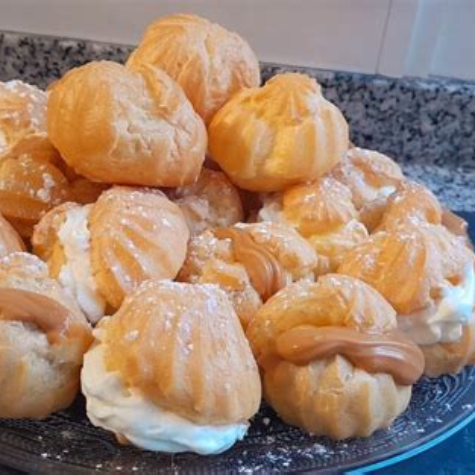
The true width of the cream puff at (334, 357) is 2 inches.
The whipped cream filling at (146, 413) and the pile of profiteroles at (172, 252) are 3 inches apart.
